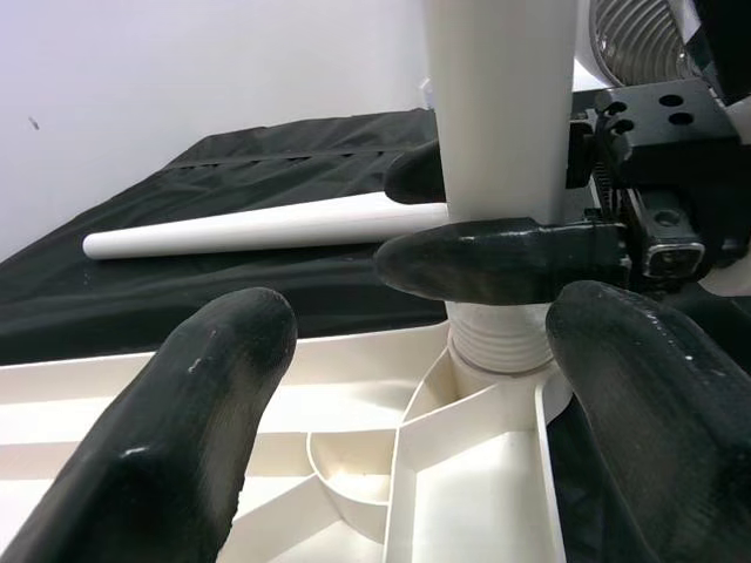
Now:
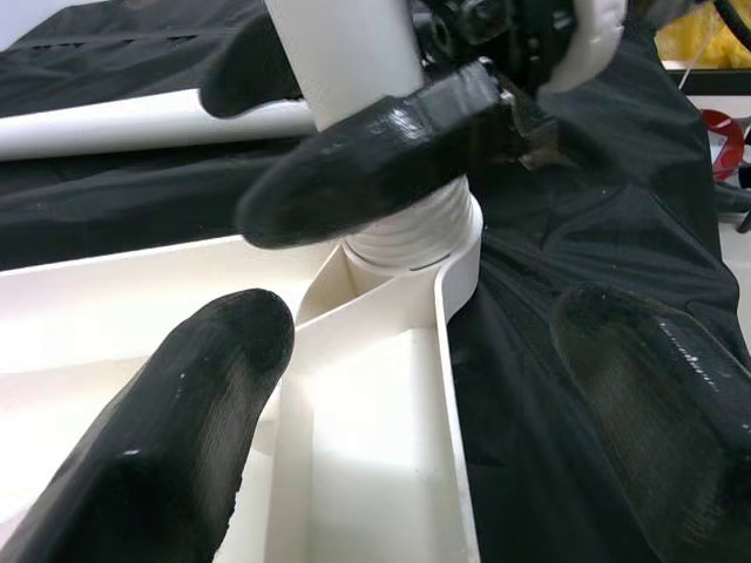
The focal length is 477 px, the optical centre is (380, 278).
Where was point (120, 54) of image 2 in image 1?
[248, 172]
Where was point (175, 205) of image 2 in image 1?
[296, 296]
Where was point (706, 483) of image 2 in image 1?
on the gripper
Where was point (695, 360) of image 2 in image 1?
on the gripper
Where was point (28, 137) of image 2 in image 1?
[186, 240]
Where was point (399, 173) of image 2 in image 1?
[494, 276]
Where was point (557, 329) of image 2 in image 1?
on the gripper
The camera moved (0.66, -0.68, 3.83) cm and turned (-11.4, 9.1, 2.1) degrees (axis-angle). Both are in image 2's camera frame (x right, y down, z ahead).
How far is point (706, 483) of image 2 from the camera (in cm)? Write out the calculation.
In image 1: it moves with the camera, so can't triangulate
Depth by eye ≈ 5.9 cm
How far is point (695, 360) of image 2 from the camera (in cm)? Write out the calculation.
In image 1: it moves with the camera, so can't triangulate
Depth by eye ≈ 6.5 cm
